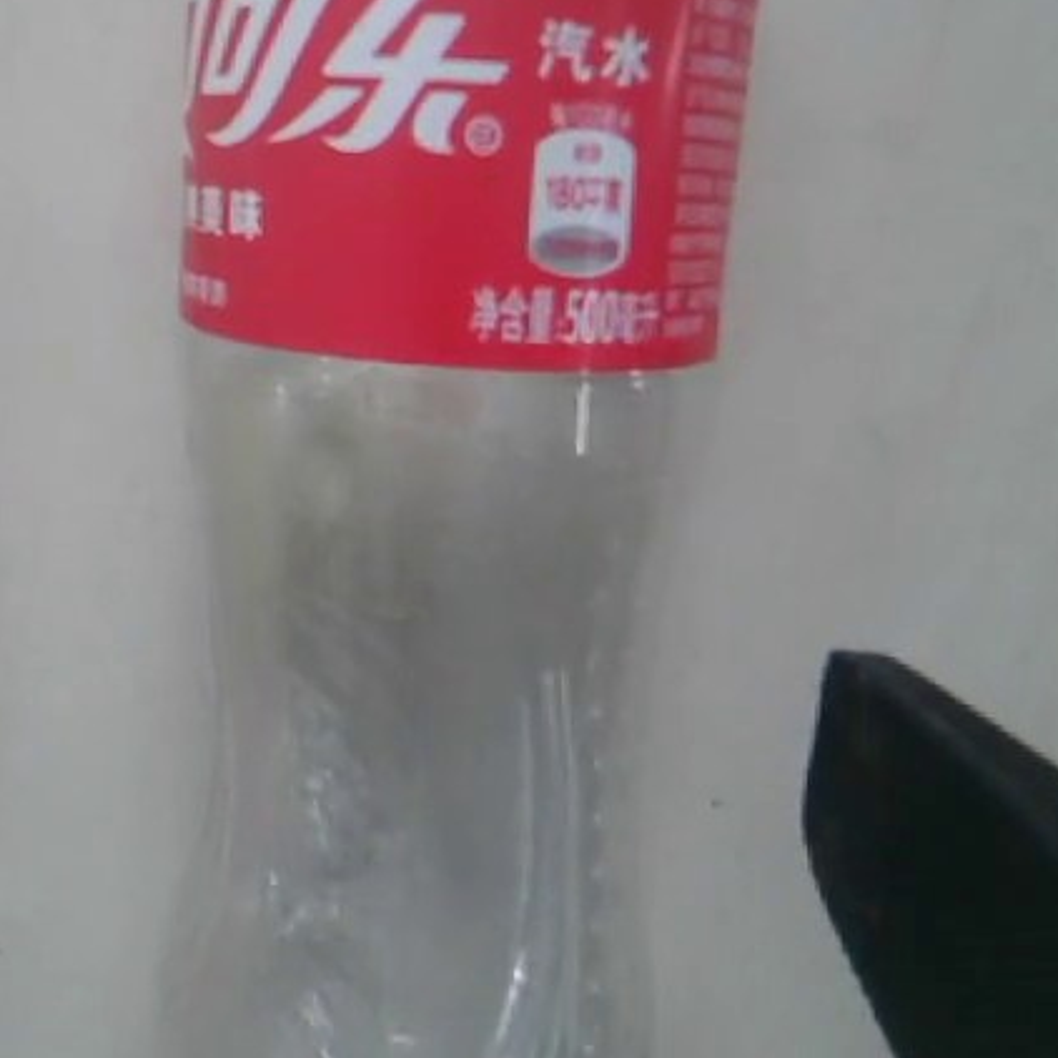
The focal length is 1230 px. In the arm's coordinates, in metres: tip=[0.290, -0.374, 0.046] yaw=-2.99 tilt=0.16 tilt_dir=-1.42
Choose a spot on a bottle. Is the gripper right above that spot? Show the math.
Bottle: at (432, 490)
Going straight down, the gripper lands at: (399, 539)
Error right in the image ≈ 0.004 m
Error up in the image ≈ 0.007 m
Image right, in the arm's axes = (cos(yaw), sin(yaw)) = (cos(-2.99), sin(-2.99)) = (-0.989, -0.151)
Image up, in the arm's axes = (-sin(yaw), cos(yaw)) = (0.151, -0.989)
Move = error right * image right + error up * image up = 0.004 * (-0.989, -0.151) + 0.007 * (0.151, -0.989) = (-0.003, -0.008) m
Target = tip + move = (0.290, -0.374) + (-0.003, -0.008) = (0.287, -0.382) m
Length of the move = sqrt((-0.003)^2 + (-0.008)^2) = 0.009 m
Lined up (within 0.02 m)? 0.009 < 0.02, so yes
